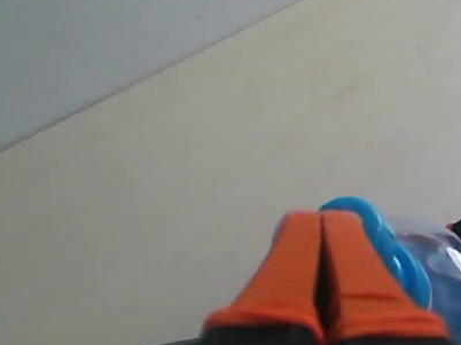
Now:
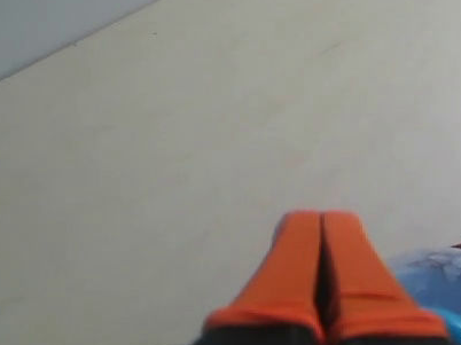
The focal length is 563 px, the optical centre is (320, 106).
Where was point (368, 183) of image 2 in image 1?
[383, 210]
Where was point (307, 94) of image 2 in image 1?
[332, 134]
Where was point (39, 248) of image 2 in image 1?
[107, 258]
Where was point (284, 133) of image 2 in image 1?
[311, 167]
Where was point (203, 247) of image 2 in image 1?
[240, 260]
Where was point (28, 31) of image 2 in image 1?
[102, 83]
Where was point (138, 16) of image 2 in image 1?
[190, 70]
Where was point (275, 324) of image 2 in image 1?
on the gripper
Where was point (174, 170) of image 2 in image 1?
[218, 196]
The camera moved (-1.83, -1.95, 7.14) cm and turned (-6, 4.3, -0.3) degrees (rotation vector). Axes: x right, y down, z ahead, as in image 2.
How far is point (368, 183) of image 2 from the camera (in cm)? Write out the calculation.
Match in image 1: (383, 210)
Lens distortion: small
Corrected for the turn = (383, 210) rotated by (6, -4.3, 0.3) degrees = (340, 150)
Disparity in y = 150 − 183 = -33 px
Pixels from centre = 150 − 106 = 44 px
Depth = (focal length × move down − pixels from centre × move ahead) / disparity = (563 × (-1.95) − 44 × 7.14) / (-33) = (-1097.85 − 314.16) / (-33) = -1412.01 / (-33) = 42.8 cm
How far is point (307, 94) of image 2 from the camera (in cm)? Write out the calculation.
Match in image 1: (332, 134)
Lens distortion: small
Corrected for the turn = (332, 134) rotated by (6, -4.3, 0.3) degrees = (290, 75)
Disparity in y = 75 − 94 = -19 px
Pixels from centre = 75 − 106 = -31 px
Depth = (focal length × move down − pixels from centre × move ahead) / disparity = (563 × (-1.95) − (-31) × 7.14) / (-19) = (-1097.85 − (-221.34)) / (-19) = -876.51 / (-19) = 46.1 cm
